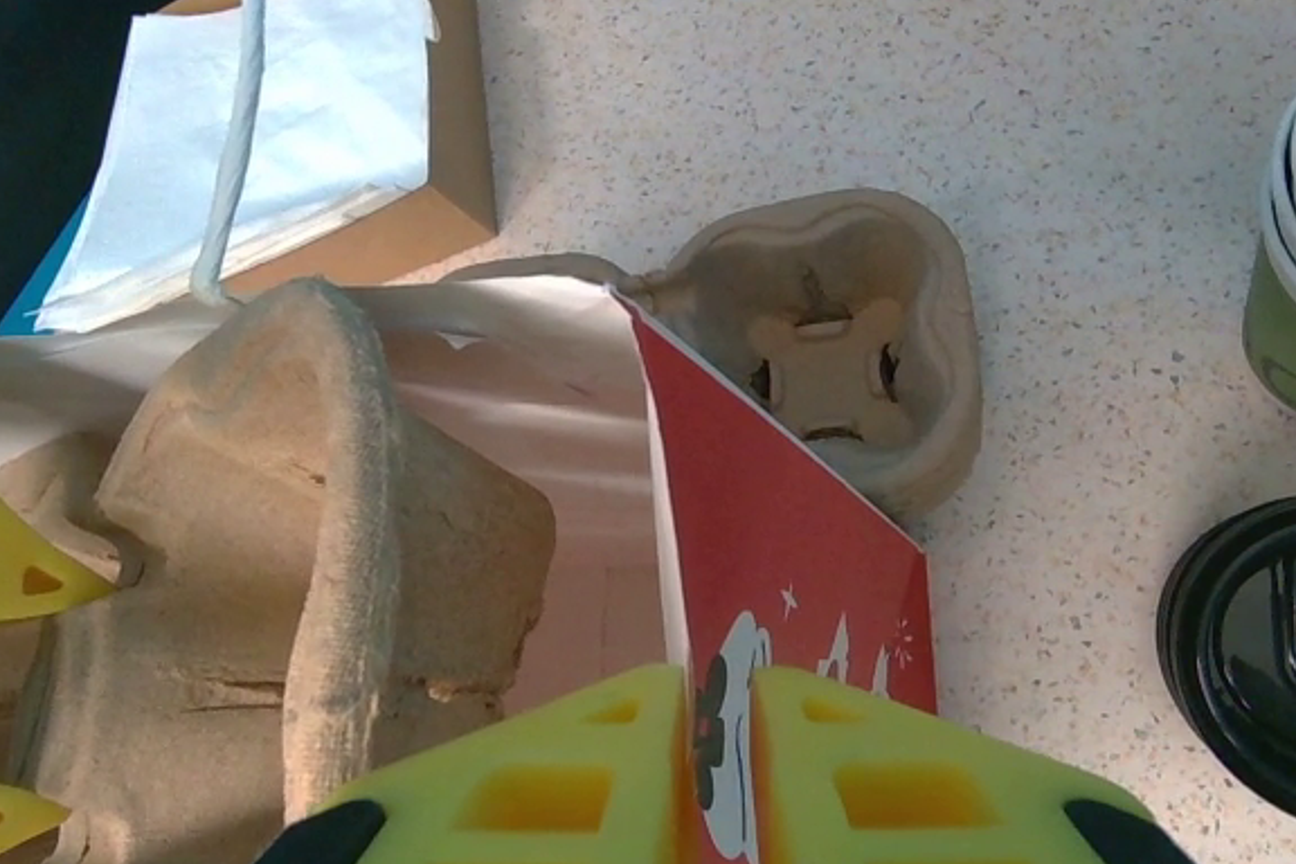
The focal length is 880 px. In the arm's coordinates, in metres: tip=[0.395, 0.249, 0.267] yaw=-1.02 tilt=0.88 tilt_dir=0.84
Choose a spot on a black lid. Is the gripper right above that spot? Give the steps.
Black lid: pixel (1290, 617)
Where the gripper would land: (952, 713)
Offset right in the image ≈ 0.103 m
Offset up in the image ≈ 0.024 m
Image right, in the arm's axes = (cos(yaw), sin(yaw)) = (cos(-1.02), sin(-1.02)) = (0.523, -0.852)
Image up, in the arm's axes = (-sin(yaw), cos(yaw)) = (0.852, 0.523)
Move = offset right · image right + offset up · image up = 0.103 · (0.523, -0.852) + 0.024 · (0.852, 0.523) = (0.074, -0.075) m
Goal = tip + move = (0.395, 0.249) + (0.074, -0.075) = (0.469, 0.174) m
Distance to move = √(0.074² + (-0.075)²) = 0.105 m
Lined up (within 0.02 m)? 0.105 ≥ 0.02, so no
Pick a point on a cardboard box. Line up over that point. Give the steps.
Cardboard box: pixel (444, 219)
Where the gripper would land: (952, 713)
Offset right in the image ≈ -0.217 m
Offset up in the image ≈ 0.233 m
Image right, in the arm's axes = (cos(yaw), sin(yaw)) = (cos(-1.02), sin(-1.02)) = (0.523, -0.852)
Image up, in the arm's axes = (-sin(yaw), cos(yaw)) = (0.852, 0.523)
Move = offset right · image right + offset up · image up = -0.217 · (0.523, -0.852) + 0.233 · (0.852, 0.523) = (0.085, 0.307) m
Goal = tip + move = (0.395, 0.249) + (0.085, 0.307) = (0.480, 0.556) m
Distance to move = √(0.085² + 0.307²) = 0.319 m
Lined up to begin with (within 0.02 m)? 0.319 ≥ 0.02, so no
